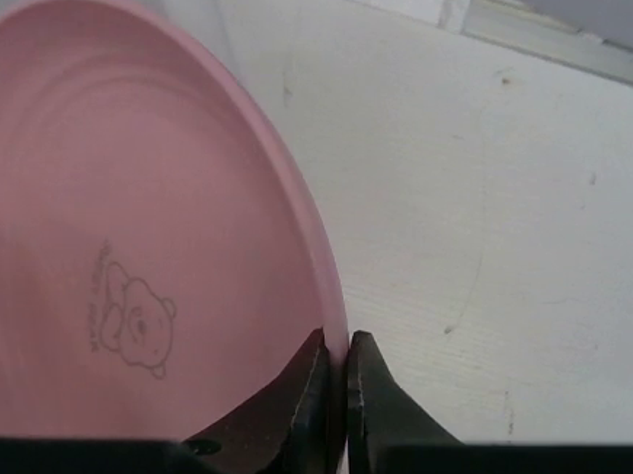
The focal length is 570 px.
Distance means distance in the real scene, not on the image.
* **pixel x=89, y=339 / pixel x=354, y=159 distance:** 7in.
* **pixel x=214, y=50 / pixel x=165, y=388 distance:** 9in.
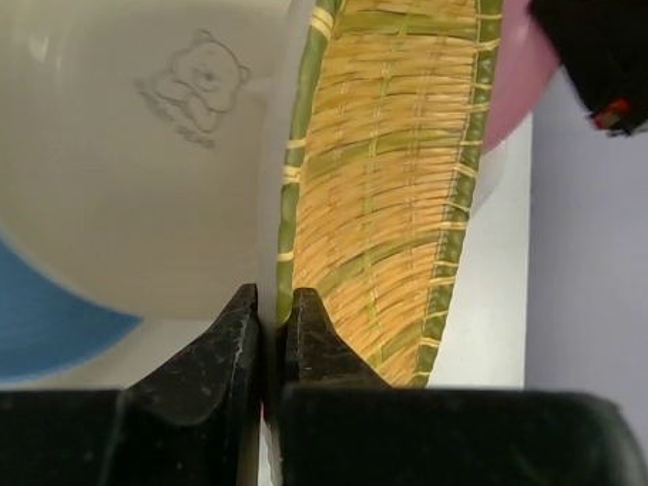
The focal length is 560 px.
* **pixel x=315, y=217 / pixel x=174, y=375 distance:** 4in.
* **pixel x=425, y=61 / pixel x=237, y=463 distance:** 7in.
